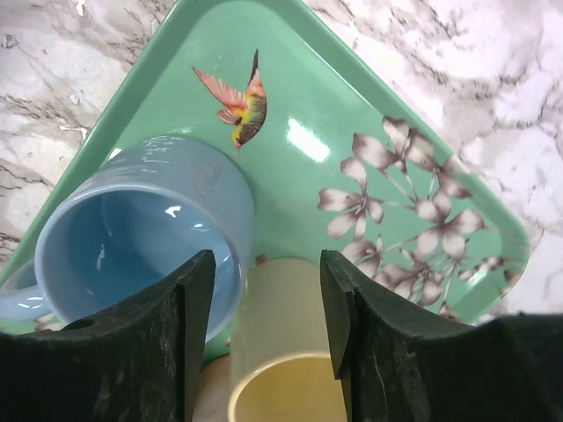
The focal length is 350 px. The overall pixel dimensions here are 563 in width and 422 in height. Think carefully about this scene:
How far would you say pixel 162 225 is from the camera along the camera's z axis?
232 millimetres

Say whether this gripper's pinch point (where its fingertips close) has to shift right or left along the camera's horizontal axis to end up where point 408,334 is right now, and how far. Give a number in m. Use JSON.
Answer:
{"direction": "right", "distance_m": 0.028}

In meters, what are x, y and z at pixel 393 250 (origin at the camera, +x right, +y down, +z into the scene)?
(0.085, 0.029, 0.265)

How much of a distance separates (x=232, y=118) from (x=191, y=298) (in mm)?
139

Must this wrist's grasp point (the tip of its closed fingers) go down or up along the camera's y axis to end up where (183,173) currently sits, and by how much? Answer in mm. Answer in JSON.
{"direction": "up", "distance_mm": 37}

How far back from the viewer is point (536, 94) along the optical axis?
236 mm

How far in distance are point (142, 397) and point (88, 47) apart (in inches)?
7.92

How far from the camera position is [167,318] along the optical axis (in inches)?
3.35

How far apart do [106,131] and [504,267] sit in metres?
0.306

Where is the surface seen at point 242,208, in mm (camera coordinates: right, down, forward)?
(-22, -2, 191)

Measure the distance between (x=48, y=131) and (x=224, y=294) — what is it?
151 mm

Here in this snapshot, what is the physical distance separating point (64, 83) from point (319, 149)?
160 millimetres

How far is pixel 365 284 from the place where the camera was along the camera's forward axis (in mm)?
100

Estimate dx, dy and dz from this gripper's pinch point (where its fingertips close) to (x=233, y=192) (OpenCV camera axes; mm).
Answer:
(-20, -29, 41)

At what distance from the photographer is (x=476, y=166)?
0.251 m

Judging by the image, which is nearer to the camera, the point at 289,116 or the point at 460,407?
the point at 460,407

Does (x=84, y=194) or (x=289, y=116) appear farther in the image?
(x=289, y=116)

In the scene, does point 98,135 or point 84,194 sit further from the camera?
point 98,135

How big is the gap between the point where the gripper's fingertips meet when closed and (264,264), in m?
0.108

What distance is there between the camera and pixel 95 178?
0.153 meters

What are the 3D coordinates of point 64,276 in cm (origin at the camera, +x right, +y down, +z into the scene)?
(-10.6, 3.1, 16.7)

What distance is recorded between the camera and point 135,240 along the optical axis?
0.227 meters

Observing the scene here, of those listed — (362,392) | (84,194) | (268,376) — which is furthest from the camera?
(268,376)

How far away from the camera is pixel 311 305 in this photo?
0.208 m

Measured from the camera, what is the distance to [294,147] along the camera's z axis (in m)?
0.228

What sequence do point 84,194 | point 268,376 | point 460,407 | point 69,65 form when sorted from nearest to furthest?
point 460,407, point 84,194, point 69,65, point 268,376
